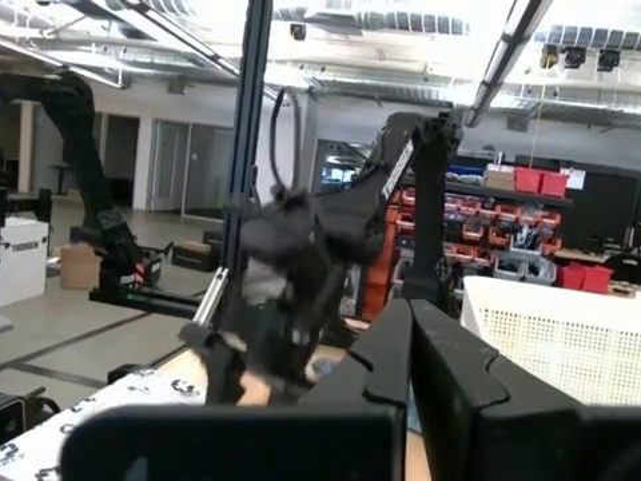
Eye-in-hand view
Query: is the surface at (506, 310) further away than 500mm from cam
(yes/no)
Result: No
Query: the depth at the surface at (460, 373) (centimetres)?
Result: Maybe 6.4cm.
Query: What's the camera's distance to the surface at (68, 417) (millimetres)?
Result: Its depth is about 409mm.
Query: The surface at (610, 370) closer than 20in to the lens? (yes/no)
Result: Yes
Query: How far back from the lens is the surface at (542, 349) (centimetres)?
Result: Looks like 34.4cm.
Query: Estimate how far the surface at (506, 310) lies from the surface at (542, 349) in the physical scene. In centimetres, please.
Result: Around 4.4cm, point to point.
